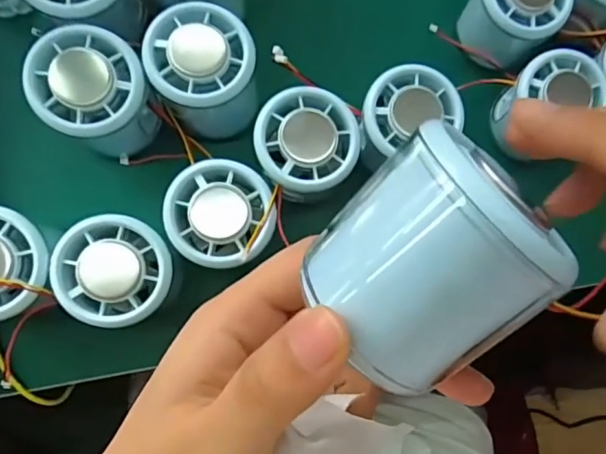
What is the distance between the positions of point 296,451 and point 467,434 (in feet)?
1.148

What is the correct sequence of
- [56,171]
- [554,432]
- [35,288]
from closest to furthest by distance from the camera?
[35,288]
[56,171]
[554,432]

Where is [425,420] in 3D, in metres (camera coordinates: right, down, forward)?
(0.113, 0.178, 0.453)

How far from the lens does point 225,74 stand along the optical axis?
0.956 ft

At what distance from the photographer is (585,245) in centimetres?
17.1

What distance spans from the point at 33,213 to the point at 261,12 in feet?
0.628

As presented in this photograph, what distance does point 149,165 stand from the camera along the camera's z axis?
345 mm

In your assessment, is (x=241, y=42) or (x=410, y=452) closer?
(x=241, y=42)

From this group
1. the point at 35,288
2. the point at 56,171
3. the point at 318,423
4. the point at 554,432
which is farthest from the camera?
the point at 554,432

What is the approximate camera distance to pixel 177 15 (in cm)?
29.4

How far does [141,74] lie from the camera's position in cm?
29.1

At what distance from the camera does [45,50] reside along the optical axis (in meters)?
0.289

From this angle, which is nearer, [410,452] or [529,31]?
[529,31]

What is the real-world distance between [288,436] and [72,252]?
0.167 meters

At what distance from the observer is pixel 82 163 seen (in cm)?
33.6

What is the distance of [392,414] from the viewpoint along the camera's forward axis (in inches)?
18.11

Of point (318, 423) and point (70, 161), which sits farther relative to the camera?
point (70, 161)

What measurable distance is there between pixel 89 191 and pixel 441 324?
0.268 m

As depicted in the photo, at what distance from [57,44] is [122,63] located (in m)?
0.031

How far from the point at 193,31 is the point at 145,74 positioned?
0.034m

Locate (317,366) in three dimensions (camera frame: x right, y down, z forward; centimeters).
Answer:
(0.4, 3.4, 12.5)

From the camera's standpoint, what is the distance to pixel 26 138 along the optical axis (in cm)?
33.5

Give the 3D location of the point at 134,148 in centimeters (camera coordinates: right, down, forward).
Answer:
(-10.2, -4.8, 34.0)
